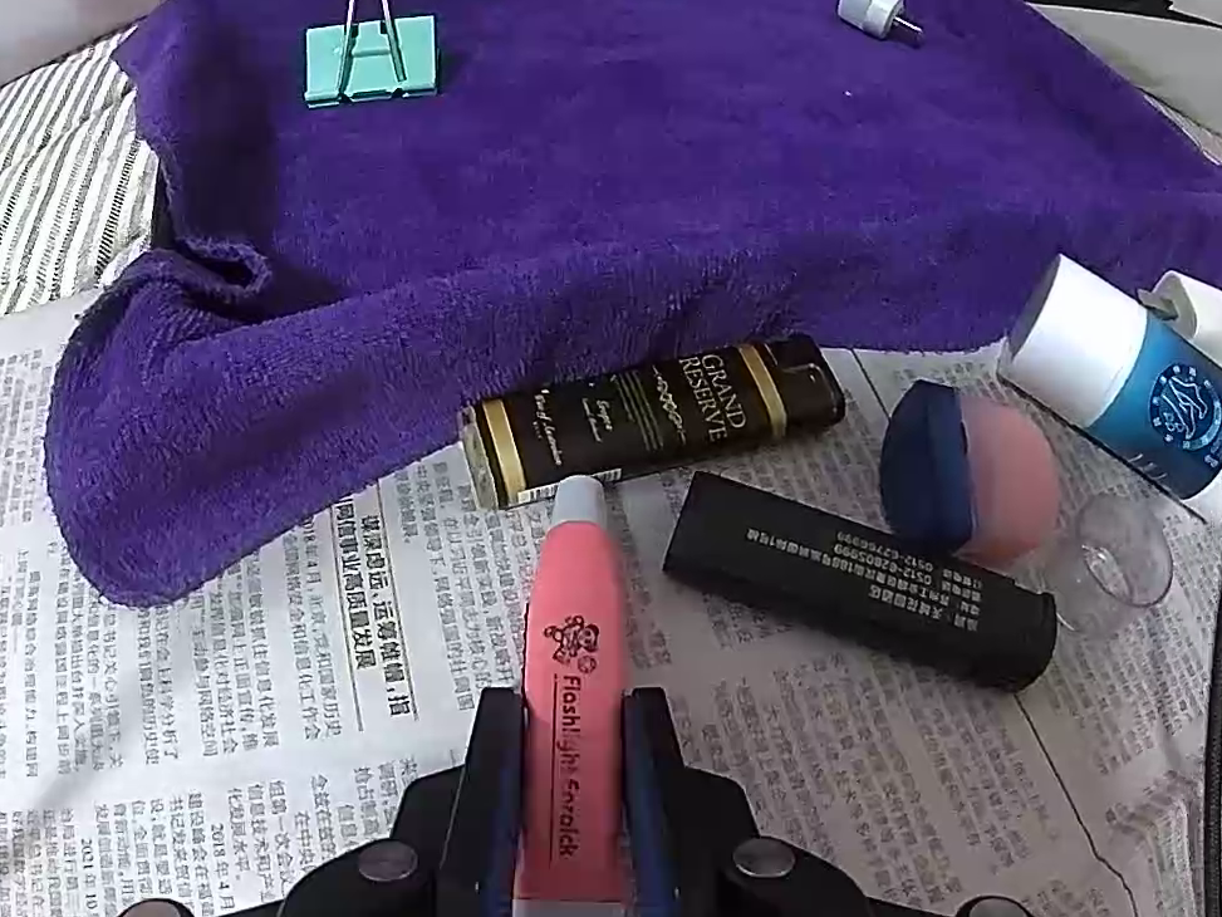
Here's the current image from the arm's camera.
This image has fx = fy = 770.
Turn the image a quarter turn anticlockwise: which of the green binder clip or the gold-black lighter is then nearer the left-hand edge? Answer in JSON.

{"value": "the green binder clip"}

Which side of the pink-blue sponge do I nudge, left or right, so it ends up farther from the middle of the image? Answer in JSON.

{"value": "left"}

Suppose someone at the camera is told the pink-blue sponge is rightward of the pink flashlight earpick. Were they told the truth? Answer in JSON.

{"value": "yes"}

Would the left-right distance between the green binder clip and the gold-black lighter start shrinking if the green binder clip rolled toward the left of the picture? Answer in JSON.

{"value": "no"}

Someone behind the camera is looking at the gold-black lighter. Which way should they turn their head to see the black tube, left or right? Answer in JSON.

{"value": "right"}

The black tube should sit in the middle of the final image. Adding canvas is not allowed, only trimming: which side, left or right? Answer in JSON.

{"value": "left"}

